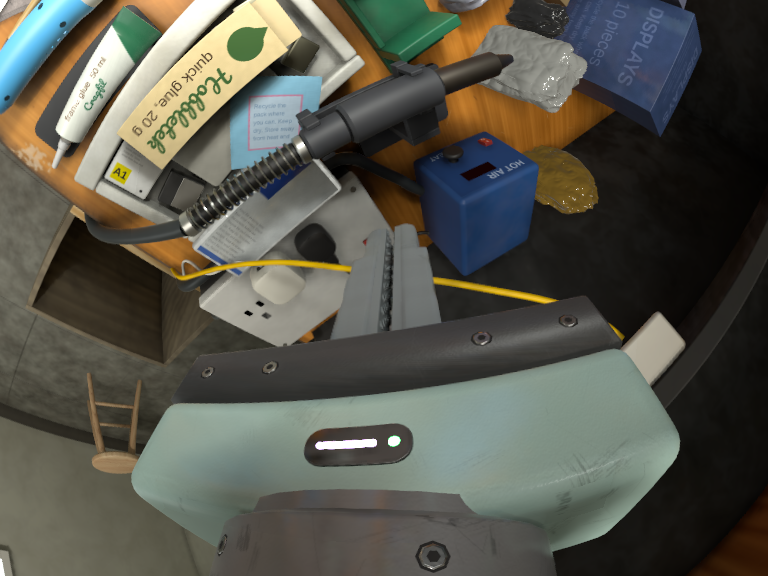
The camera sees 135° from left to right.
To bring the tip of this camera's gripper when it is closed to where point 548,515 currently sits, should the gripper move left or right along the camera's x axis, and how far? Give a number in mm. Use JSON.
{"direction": "right", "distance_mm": 19}

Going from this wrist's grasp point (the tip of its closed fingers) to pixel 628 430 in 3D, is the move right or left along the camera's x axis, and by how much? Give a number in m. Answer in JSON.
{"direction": "right", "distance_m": 0.032}

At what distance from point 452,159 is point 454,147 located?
18 mm

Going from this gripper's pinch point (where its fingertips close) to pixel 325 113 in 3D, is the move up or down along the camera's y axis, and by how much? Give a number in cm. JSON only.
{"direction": "up", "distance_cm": 10.4}

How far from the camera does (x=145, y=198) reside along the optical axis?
21.4 centimetres

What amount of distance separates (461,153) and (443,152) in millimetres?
20

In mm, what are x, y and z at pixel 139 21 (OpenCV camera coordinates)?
(-175, -191, 127)

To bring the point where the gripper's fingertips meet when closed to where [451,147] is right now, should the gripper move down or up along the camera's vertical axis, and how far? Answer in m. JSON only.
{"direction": "up", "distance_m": 0.134}

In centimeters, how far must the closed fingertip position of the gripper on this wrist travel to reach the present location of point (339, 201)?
14.3

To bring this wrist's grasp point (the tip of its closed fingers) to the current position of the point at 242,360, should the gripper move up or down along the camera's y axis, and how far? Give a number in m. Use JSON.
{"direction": "down", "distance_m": 0.043}

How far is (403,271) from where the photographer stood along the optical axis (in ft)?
0.413

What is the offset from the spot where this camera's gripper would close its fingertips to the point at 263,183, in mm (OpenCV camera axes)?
(-86, -45, 13)

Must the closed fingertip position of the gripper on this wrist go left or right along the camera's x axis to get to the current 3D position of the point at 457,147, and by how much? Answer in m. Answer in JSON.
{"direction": "right", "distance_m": 0.076}

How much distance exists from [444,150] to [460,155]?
20 mm

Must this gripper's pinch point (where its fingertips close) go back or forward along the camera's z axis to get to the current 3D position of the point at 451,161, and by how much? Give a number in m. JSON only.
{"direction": "forward", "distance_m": 0.157}

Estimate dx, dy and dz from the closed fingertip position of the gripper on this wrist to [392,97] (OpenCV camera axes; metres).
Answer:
(-0.001, -0.101, 0.004)

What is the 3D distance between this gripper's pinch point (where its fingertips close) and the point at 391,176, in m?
0.193

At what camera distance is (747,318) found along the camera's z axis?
0.768 ft

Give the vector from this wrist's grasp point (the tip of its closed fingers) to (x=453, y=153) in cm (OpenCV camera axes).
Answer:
(7.0, -12.3, 14.5)

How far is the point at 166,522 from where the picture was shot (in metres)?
1.507
